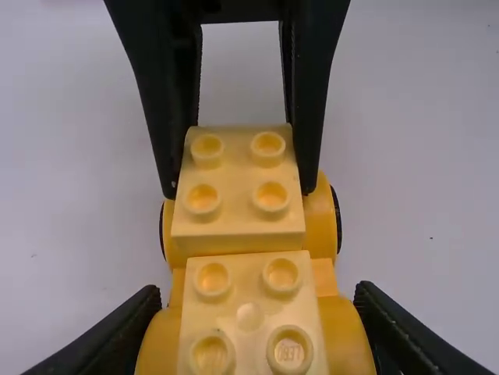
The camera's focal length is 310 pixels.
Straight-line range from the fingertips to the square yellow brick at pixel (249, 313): 1.1 inches.
